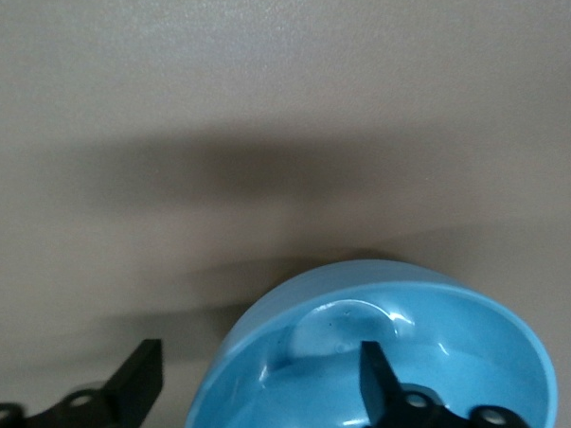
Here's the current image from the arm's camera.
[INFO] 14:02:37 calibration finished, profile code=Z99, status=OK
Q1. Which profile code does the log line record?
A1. Profile code Z99

Q2. Which is farther out, the spot at pixel column 366, row 182 or the spot at pixel column 147, row 377?
A2. The spot at pixel column 366, row 182, I'd say.

Q3. Is the blue bowl at column 330, row 384 nearer to the point the photo was taken from than the spot at pixel column 516, row 73?
A3. No.

Q4. Which is at a greater distance from the camera, the spot at pixel column 157, row 93 or the spot at pixel column 526, row 167?
A4. The spot at pixel column 526, row 167 is further away.

Q5. Could you work out the distance between the blue bowl at column 330, row 384 and the spot at pixel column 516, row 73?
A5. Around 16.0 cm.

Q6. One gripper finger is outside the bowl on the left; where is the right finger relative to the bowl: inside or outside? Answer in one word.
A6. Inside

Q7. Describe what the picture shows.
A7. A shiny blue bowl sits on a plain greyish-beige surface, with the two black fingers of a gripper at the bottom of the view and soft shadows above the bowl.

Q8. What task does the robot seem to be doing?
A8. The gripper seems to be grasping or releasing an item by its rim.

